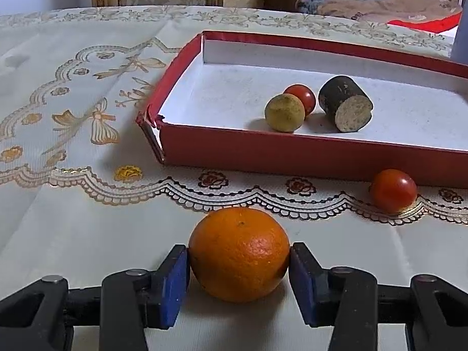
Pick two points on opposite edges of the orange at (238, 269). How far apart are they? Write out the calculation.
Real size ≈ 3.9 cm
Edges: (238, 207), (238, 303)
Size in the image = 303 - 207 = 96 px
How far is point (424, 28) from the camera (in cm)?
118.6
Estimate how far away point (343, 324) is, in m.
0.08
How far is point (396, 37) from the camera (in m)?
0.58
